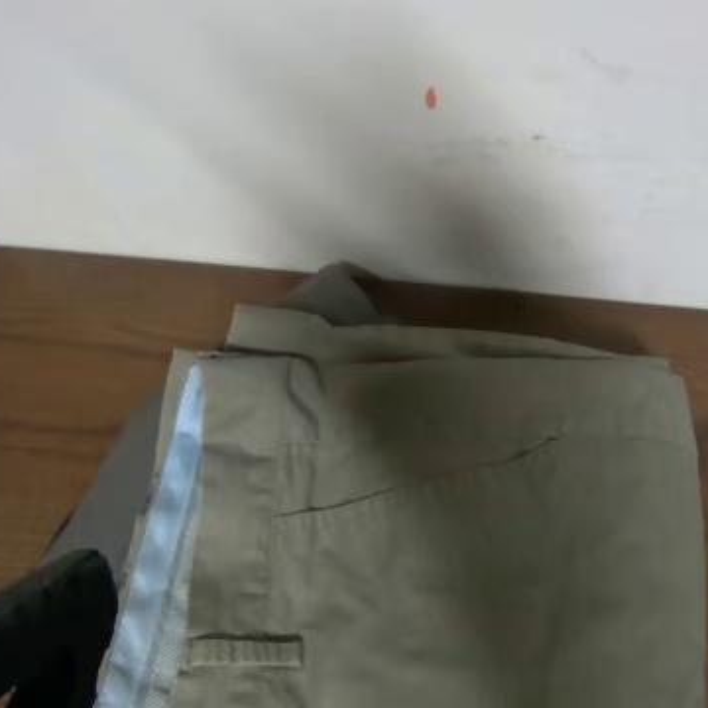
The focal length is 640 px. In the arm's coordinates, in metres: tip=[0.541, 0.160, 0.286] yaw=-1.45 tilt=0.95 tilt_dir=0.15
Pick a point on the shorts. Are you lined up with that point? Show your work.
Shorts: at (453, 531)
Where the gripper would land if lowered vertically: (435, 654)
Offset right in the picture ≈ 0.009 m
Offset up in the picture ≈ 0.054 m
Picture right, in the arm's axes = (cos(yaw), sin(yaw)) = (cos(-1.45), sin(-1.45)) = (0.121, -0.993)
Picture up, in the arm's axes = (-sin(yaw), cos(yaw)) = (0.993, 0.121)
Move = offset right * picture right + offset up * picture up = 0.009 * (0.121, -0.993) + 0.054 * (0.993, 0.121) = (0.055, -0.002) m
Target = tip + move = (0.541, 0.160) + (0.055, -0.002) = (0.596, 0.158) m
Length of the move = sqrt(0.055^2 + (-0.002)^2) = 0.055 m
Lined up (within 0.02 m)? 0.055 >= 0.02, so no
